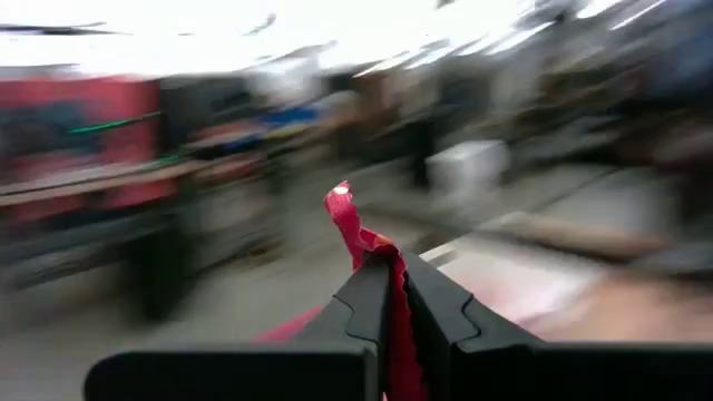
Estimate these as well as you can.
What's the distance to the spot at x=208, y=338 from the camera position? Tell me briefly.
2.05 meters, roughly.
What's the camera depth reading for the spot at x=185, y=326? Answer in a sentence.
It's about 2.19 meters away.
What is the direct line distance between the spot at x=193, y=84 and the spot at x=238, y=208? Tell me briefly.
Roughly 1.30 meters in a straight line.
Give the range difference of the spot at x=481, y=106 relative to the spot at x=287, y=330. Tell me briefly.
by 3.78 meters
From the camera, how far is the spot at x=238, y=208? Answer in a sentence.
It's about 3.74 meters away.
